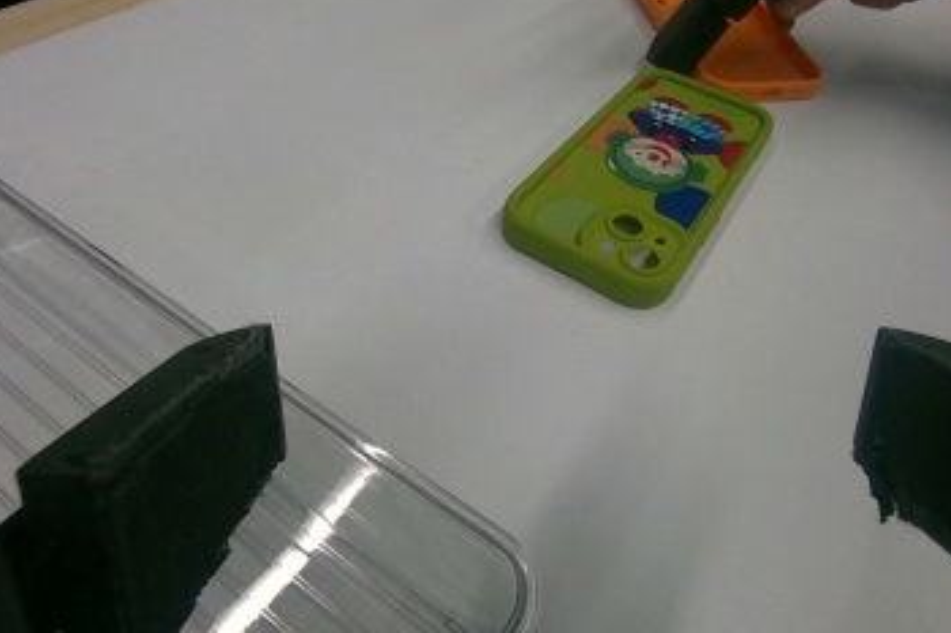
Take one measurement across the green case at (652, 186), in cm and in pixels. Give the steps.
Physical size: about 7.5 cm
Edges: (571, 138), (715, 224)
Size in pixels = sqrt((715 - 571)^2 + (224 - 138)^2) = 168 px
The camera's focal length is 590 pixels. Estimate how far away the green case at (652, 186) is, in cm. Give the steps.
Depth = focal length * physical size / size in pixels = 590 * 7.5 / 168 = 26.3 cm
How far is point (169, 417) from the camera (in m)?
0.061
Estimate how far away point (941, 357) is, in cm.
7.4
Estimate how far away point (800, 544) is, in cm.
17.0
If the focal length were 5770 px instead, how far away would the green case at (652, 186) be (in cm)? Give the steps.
Depth = focal length * physical size / size in pixels = 5770 * 7.5 / 168 = 257.6 cm
